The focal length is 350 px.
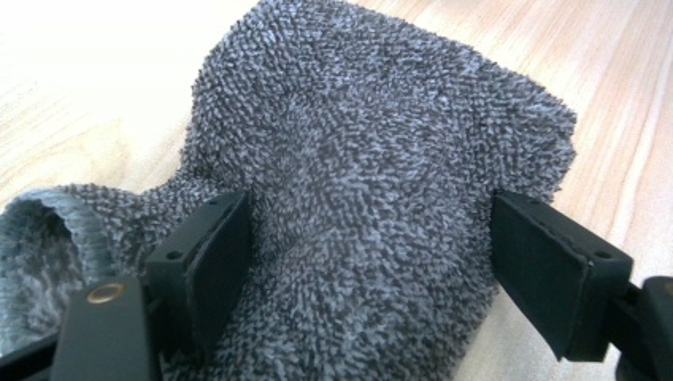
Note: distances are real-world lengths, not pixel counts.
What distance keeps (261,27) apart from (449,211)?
66mm

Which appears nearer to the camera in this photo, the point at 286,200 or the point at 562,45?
the point at 286,200

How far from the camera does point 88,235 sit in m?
0.071

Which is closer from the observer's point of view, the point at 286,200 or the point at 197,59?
the point at 286,200

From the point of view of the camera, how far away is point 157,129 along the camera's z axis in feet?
0.431

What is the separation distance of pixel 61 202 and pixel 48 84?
0.100 metres

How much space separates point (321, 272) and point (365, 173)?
0.027 meters

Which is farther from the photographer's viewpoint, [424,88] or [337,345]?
[424,88]

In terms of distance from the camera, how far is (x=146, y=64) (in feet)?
0.477

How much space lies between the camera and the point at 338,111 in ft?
0.277

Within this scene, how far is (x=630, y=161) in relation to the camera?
13.3 cm

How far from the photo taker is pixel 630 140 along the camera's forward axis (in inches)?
5.41

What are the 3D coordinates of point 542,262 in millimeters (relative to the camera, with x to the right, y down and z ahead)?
(41, 15, 69)

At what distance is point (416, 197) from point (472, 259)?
0.067ft

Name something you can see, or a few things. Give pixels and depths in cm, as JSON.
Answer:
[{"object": "grey sock", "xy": [373, 177], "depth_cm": 8.2}]

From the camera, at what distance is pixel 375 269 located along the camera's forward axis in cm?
6.5

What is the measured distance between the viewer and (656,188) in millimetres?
129

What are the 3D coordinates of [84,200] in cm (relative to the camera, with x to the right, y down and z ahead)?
(-5.4, 0.2, 7.3)
